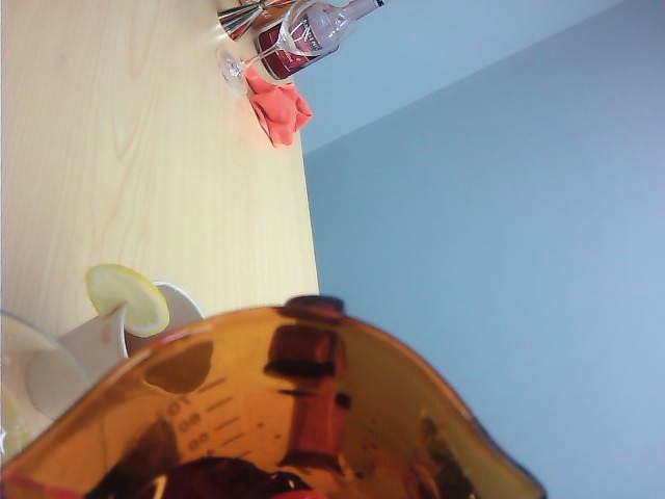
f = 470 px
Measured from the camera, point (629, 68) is 195 cm away.
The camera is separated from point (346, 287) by 211 cm.
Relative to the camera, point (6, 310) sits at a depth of 30 cm.
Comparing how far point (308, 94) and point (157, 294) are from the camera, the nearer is point (157, 294).
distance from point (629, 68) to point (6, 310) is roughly 231 cm
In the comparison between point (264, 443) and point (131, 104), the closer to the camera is point (264, 443).
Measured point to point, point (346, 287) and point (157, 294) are 187 cm apart.
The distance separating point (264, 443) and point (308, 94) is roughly 237 cm.
